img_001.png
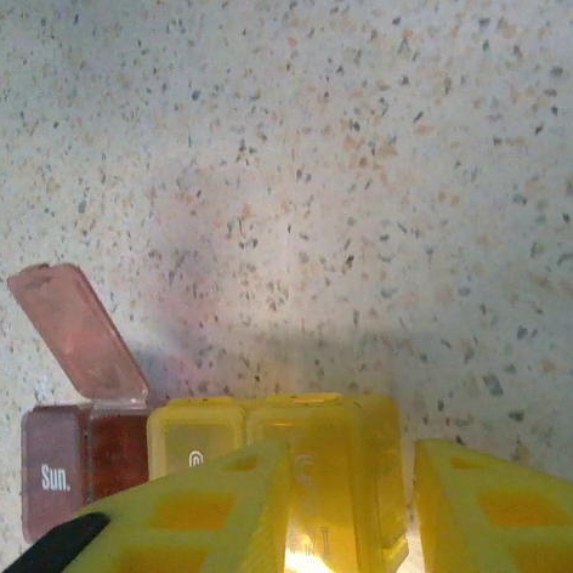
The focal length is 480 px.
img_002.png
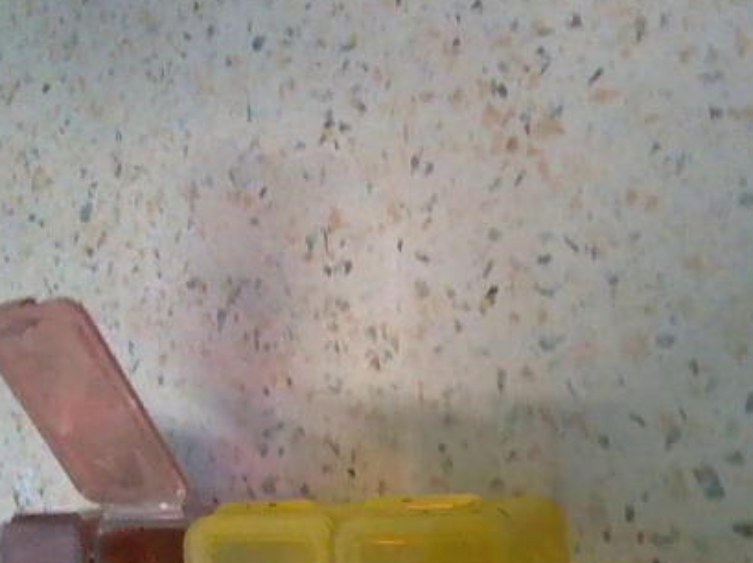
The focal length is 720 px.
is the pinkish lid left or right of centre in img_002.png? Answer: left
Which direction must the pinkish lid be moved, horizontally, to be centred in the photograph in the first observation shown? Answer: right
